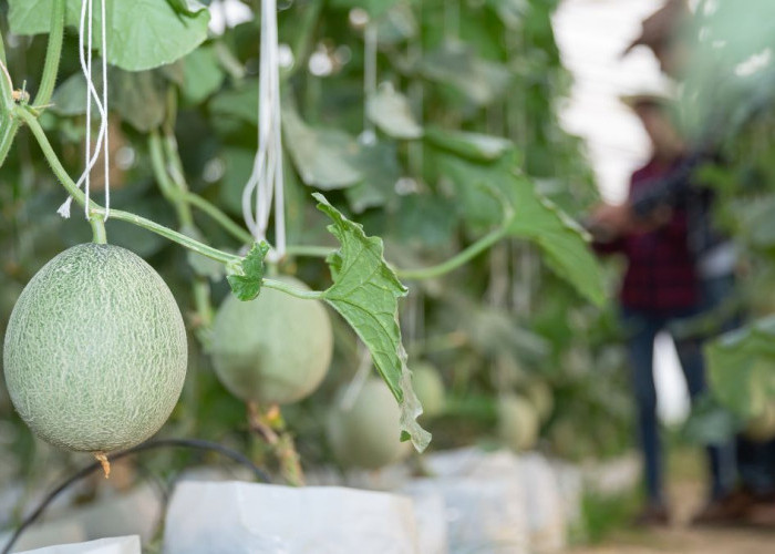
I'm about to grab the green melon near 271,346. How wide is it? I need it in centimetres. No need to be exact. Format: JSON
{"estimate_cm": 14}

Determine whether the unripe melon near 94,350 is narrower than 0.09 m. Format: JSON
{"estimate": false}

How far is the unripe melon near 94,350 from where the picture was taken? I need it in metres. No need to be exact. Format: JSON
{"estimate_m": 1.20}

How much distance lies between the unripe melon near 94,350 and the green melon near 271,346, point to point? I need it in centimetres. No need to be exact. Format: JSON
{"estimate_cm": 41}

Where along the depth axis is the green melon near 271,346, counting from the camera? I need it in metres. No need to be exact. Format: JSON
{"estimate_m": 1.59}

